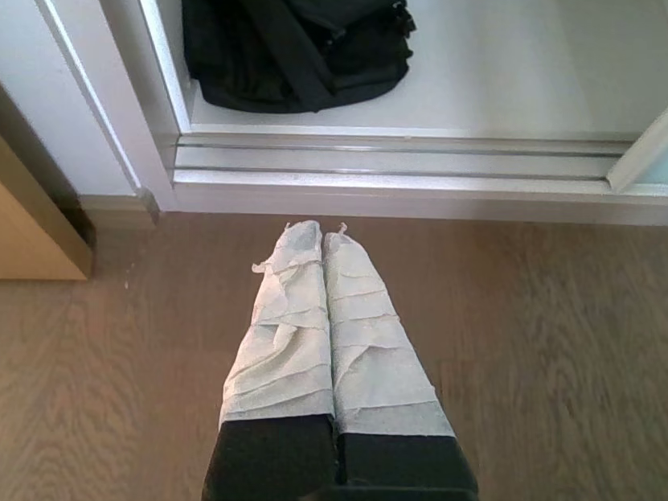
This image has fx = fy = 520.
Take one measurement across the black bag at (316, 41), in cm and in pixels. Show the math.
Physical span ≈ 33.7 cm
Edges: (184, 41), (406, 41)
Span in pixels = 406 − 184 = 222 px
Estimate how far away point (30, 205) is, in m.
0.588
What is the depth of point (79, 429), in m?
0.697
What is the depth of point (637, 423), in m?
0.675
